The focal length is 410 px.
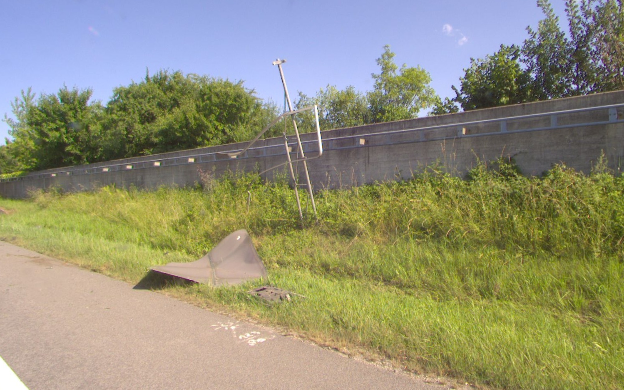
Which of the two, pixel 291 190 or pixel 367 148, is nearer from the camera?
pixel 367 148

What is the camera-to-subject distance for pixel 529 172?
7.38m

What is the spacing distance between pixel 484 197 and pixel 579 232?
5.12ft

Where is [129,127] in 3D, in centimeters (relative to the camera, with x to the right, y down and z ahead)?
(-886, -315, 2016)

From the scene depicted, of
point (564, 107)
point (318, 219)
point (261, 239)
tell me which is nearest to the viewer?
point (564, 107)

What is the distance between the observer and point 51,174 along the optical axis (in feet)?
85.5

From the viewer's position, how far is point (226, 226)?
35.2 feet

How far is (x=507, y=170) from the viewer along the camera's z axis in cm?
755

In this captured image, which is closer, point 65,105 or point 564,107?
point 564,107

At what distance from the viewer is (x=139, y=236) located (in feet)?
40.6

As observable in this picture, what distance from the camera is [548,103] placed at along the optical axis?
28.7 ft

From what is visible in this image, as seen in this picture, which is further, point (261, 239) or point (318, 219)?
point (261, 239)

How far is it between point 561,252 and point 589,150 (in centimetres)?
210

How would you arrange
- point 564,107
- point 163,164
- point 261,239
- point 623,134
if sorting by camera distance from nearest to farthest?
point 623,134, point 564,107, point 261,239, point 163,164

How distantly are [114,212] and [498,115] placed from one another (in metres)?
14.0

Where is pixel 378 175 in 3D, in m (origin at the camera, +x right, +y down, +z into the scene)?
(1.58, -0.45, 9.66)

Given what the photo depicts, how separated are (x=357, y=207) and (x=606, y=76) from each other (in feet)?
21.4

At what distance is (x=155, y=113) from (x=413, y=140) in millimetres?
14728

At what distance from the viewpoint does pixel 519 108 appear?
24.4 feet

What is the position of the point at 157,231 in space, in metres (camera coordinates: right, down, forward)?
(-4.46, 1.01, 12.01)

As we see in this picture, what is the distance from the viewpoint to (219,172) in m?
14.0

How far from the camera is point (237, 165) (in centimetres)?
1332

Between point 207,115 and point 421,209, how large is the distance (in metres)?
11.4
